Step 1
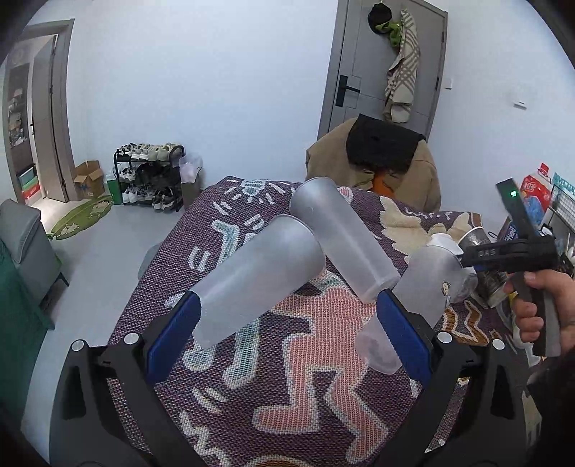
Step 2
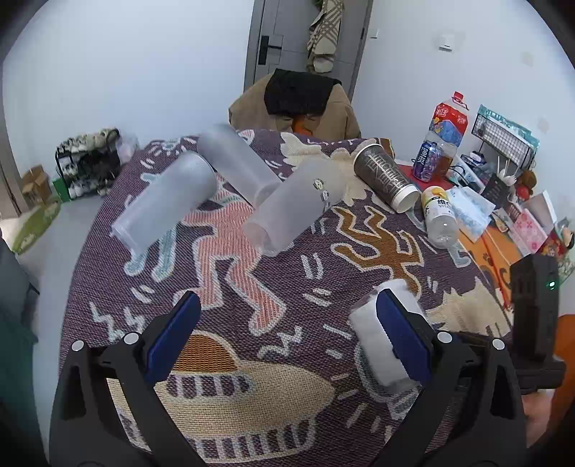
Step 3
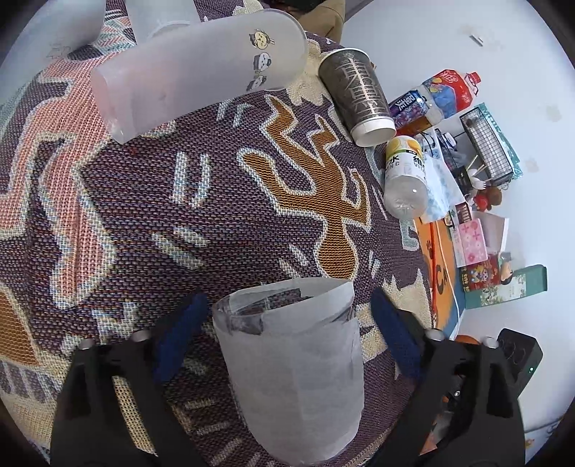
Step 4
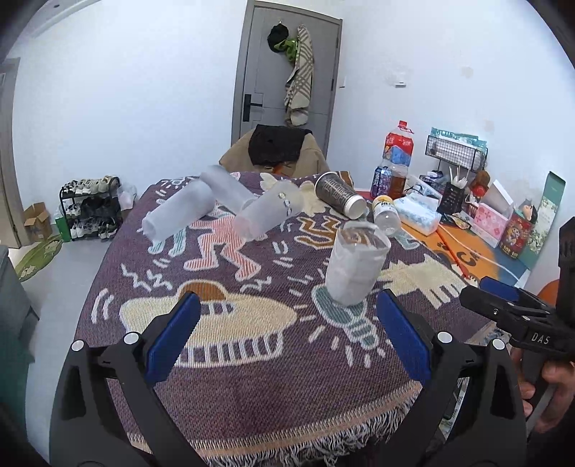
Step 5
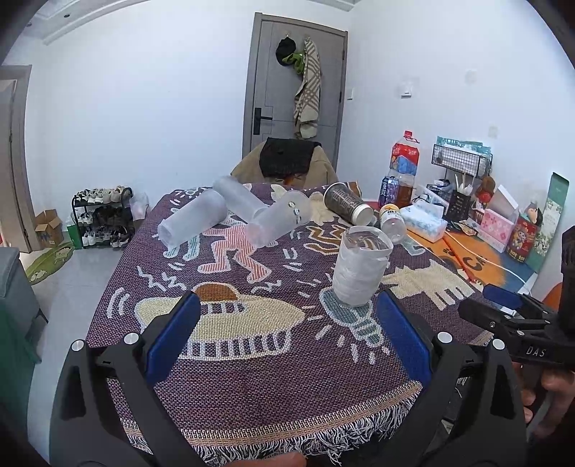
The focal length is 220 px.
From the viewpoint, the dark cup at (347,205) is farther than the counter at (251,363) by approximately 13.7 inches.
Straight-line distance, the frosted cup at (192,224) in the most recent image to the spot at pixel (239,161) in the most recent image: 59.8 inches.
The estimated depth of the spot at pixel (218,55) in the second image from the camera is 44.6 inches.
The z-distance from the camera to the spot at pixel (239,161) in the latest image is 71.3 inches.
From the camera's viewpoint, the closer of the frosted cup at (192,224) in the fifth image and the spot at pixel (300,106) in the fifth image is the frosted cup at (192,224) in the fifth image.
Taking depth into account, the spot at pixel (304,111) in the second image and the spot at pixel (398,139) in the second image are 28.7 inches apart.
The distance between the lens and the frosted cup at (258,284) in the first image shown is 8.1 inches.
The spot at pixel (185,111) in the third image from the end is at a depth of 4.7 inches.
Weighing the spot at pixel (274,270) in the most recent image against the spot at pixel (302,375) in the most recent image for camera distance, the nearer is the spot at pixel (302,375) in the most recent image.
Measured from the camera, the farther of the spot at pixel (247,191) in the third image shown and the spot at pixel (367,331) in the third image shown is the spot at pixel (367,331) in the third image shown.
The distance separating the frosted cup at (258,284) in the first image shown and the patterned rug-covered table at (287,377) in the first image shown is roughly 3.8 inches.
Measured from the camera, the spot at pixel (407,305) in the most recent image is 11.9 inches away.
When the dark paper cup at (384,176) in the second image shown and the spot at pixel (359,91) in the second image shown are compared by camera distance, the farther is the spot at pixel (359,91) in the second image shown.
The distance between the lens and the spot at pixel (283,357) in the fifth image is 8.7 inches.
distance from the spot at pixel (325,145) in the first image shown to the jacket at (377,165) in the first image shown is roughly 9.6 inches
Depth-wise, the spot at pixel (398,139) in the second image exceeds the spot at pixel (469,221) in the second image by 33.0 inches.
